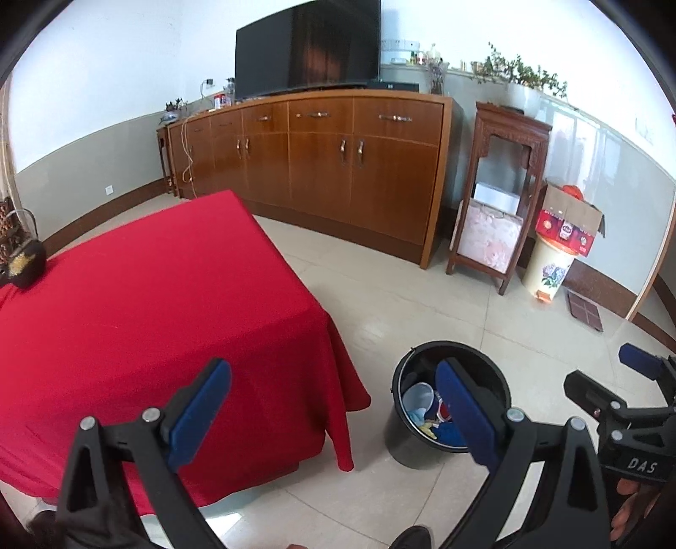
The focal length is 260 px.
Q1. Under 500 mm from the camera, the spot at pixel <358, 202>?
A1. no

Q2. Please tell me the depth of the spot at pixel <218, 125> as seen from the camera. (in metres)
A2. 1.347 m

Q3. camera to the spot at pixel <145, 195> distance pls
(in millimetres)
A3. 2139 mm

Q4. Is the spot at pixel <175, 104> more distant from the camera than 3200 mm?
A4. no

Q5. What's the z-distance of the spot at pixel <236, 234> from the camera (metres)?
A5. 0.386 m

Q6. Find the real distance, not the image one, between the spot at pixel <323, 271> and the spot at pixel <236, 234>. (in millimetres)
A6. 733 mm

